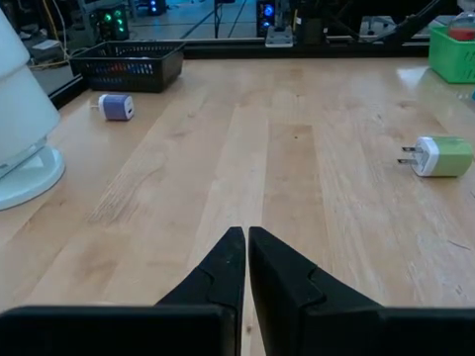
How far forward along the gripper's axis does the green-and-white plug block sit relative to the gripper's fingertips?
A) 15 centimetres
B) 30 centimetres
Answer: A)
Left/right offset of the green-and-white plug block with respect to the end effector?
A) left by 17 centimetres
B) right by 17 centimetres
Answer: B)
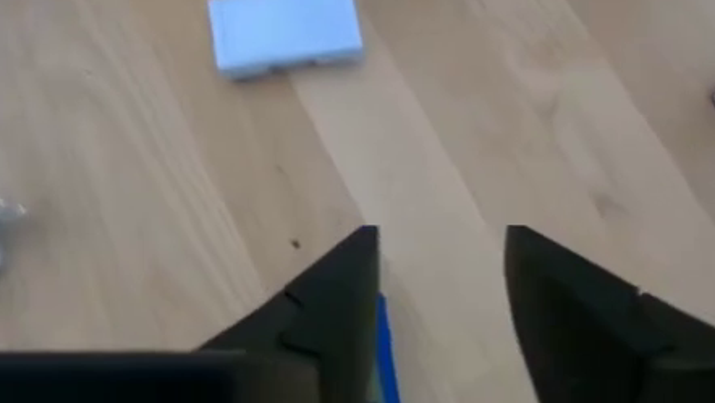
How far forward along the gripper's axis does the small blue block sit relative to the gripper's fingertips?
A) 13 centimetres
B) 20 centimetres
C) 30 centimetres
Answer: A)
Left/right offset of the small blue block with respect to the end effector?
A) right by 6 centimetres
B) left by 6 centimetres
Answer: B)
